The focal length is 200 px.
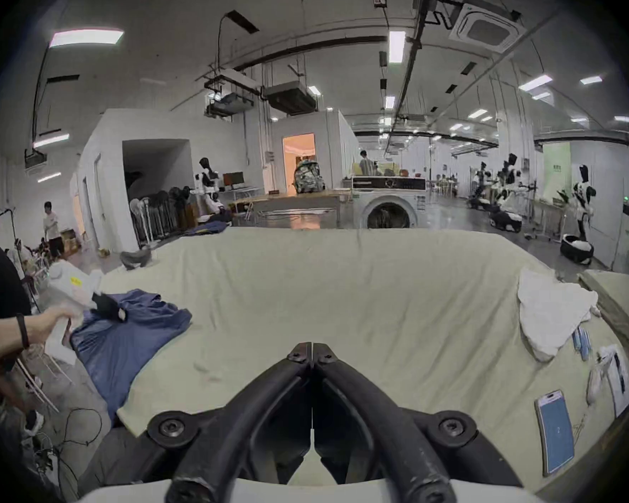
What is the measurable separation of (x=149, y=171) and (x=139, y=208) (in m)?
2.770

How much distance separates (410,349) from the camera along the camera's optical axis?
12.19 inches

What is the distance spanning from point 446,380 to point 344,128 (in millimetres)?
7416

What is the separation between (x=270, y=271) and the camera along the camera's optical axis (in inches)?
25.34

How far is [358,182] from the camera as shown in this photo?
148.7cm

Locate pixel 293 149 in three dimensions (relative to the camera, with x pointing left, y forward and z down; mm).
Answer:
(746, 6648, -3669)

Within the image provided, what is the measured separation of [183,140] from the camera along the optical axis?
156.36 inches

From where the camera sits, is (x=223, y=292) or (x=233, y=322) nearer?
(x=233, y=322)

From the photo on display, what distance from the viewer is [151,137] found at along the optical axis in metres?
3.082

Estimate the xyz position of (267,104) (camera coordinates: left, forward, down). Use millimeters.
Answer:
(1558, 5538, -4946)

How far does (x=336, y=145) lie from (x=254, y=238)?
588.1 centimetres

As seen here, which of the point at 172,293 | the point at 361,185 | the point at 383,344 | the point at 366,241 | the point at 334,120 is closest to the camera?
the point at 383,344

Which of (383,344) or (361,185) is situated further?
(361,185)

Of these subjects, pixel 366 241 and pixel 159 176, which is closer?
pixel 366 241

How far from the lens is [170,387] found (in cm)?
24.0

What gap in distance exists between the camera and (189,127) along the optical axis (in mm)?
3981

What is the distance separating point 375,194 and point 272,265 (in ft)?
3.612

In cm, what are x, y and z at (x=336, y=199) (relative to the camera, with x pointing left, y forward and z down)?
(-15.7, 141.7, -37.4)

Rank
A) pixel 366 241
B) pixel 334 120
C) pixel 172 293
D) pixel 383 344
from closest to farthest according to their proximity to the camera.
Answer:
pixel 383 344
pixel 172 293
pixel 366 241
pixel 334 120

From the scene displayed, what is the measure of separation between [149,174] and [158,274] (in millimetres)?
6506

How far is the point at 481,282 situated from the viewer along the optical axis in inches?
17.94

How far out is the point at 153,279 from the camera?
605 millimetres

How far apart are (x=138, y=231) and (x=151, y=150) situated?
231.5cm
